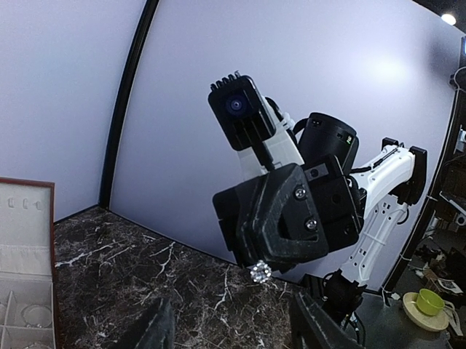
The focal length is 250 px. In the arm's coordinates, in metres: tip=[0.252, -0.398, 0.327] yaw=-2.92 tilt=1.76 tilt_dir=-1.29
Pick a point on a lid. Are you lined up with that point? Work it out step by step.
Lid: at (26, 200)
Going straight down, the gripper lands: below the image
Gap right in the image ≈ -0.311 m
Gap up in the image ≈ 0.216 m
Image right, in the arm's axes = (cos(yaw), sin(yaw)) = (cos(-2.92), sin(-2.92)) = (-0.976, -0.220)
Image up, in the arm's axes = (-sin(yaw), cos(yaw)) = (0.220, -0.976)
Move = gap right · image right + gap up · image up = -0.311 · (-0.976, -0.220) + 0.216 · (0.220, -0.976) = (0.351, -0.142) m
Goal = tip + move = (0.252, -0.398) + (0.351, -0.142) = (0.603, -0.540) m
Distance to move = √(0.351² + (-0.142)²) = 0.379 m
Lined up (within 0.02 m)? 0.379 ≥ 0.02, so no
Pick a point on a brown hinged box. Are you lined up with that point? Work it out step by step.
Brown hinged box: at (28, 305)
Going straight down, the gripper lands: below the image
Gap right in the image ≈ -0.288 m
Gap up in the image ≈ 0.161 m
Image right, in the arm's axes = (cos(yaw), sin(yaw)) = (cos(-2.92), sin(-2.92)) = (-0.976, -0.220)
Image up, in the arm's axes = (-sin(yaw), cos(yaw)) = (0.220, -0.976)
Move = gap right · image right + gap up · image up = -0.288 · (-0.976, -0.220) + 0.161 · (0.220, -0.976) = (0.317, -0.094) m
Goal = tip + move = (0.252, -0.398) + (0.317, -0.094) = (0.569, -0.492) m
Distance to move = √(0.317² + (-0.094)²) = 0.331 m
Lined up (within 0.02 m)? 0.331 ≥ 0.02, so no
